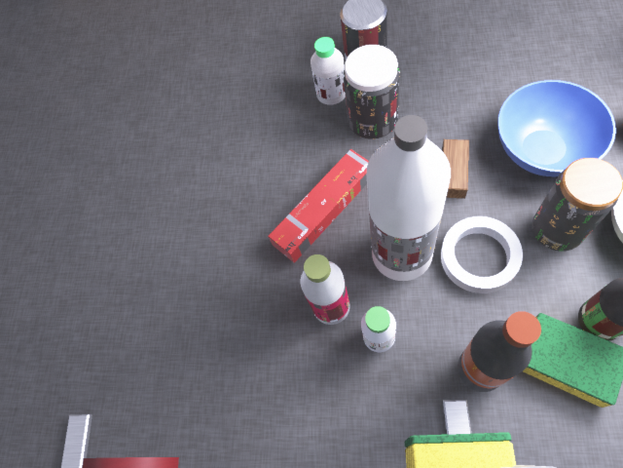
Q: Report the depth value at the block @ 458,167. [m] Number only.
A: 0.761
Q: camera to the sponge @ 459,450 distance pls
[m] Number only.
A: 0.371
Q: Tell me the distance from the camera to the bowl @ 554,126. [m] Number only.
A: 0.793
Q: Kindly provide the distance between the sponge @ 459,450 and the block @ 458,167. [m] Number only.
A: 0.481
Q: Tell me the distance from the viewpoint to the spot at pixel 310,79. [m] Number only.
A: 0.904
Q: What is the distance between the camera and the spot at pixel 565,354 in m? Number only.
A: 0.629
Q: need distance the spot at pixel 310,79 to the bowl @ 554,126
[m] Number only.
A: 0.411
